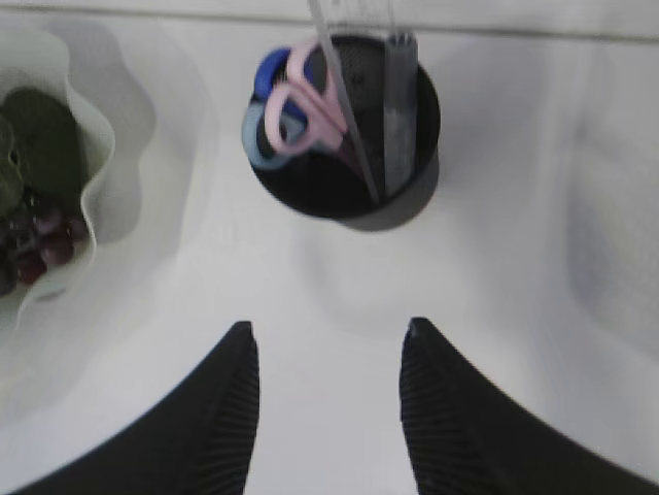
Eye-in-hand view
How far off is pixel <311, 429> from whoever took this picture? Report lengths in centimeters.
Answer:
30.2 centimeters
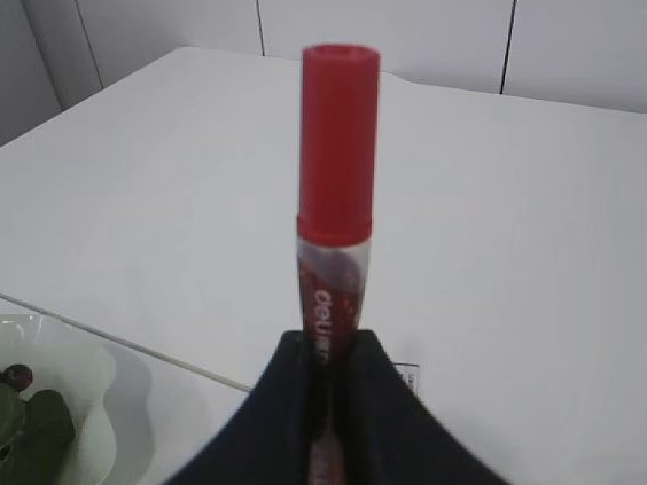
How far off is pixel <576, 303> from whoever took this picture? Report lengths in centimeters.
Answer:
47.6 centimeters
